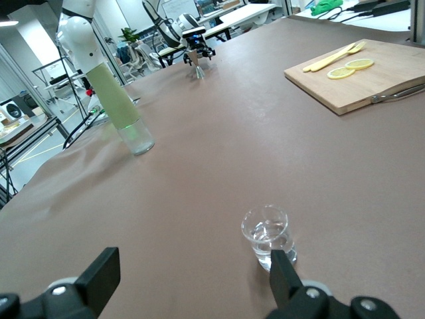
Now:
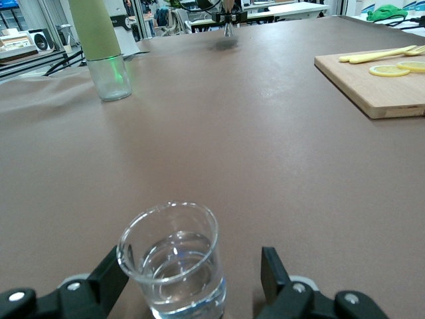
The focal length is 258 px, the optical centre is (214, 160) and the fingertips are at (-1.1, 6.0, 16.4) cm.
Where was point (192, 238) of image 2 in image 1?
[274, 223]
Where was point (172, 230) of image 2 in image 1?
[263, 220]
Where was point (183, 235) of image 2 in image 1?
[268, 222]
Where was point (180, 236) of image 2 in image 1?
[267, 222]
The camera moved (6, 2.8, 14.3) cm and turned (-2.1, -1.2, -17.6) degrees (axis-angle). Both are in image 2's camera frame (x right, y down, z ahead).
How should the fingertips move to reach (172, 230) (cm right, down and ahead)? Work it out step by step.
Match in image 1: (263, 220)
Lens distortion: small
With the camera's turn undone = (263, 220) rotated by (2.1, 1.2, 17.6) degrees = (249, 223)
Parallax in x = 249 - 172 = 77 px
Pixels from centre = 249 - 214 = 35 px
Depth = (focal length × move right - pixels from centre × move ahead) / parallax = (258 × 6 - 35 × 14.3) / 77 = (1548 - 500.5) / 77 = 1047.5 / 77 = 13.6 cm
Right of the camera = (x - centre x) × depth / focal length = (172 - 214) × 13.6 / 258 = -2.2 cm
Down from the camera = (y - centre y) × depth / focal length = (230 - 160) × 13.6 / 258 = 3.7 cm
From the fingertips = (right, down, depth) - fingertips = (-2.2, 3.7, 13.6) - (-1.1, 6.0, 16.4) = (-1.1, -2.3, -2.8) cm
Is that point where the fingertips would close? no
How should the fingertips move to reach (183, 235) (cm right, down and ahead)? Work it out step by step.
Match in image 1: (268, 222)
Lens distortion: small
With the camera's turn undone = (268, 222) rotated by (2.1, 1.2, 17.6) degrees = (253, 227)
Parallax in x = 253 - 183 = 70 px
Pixels from centre = 253 - 214 = 39 px
Depth = (focal length × move right - pixels from centre × move ahead) / parallax = (258 × 6 - 39 × 14.3) / 70 = (1548 - 557.7) / 70 = 990.3 / 70 = 14.1 cm
Right of the camera = (x - centre x) × depth / focal length = (183 - 214) × 14.1 / 258 = -1.7 cm
Down from the camera = (y - centre y) × depth / focal length = (235 - 160) × 14.1 / 258 = 4.1 cm
From the fingertips = (right, down, depth) - fingertips = (-1.7, 4.1, 14.1) - (-1.1, 6.0, 16.4) = (-0.6, -1.9, -2.3) cm
Is that point where the fingertips would close? no
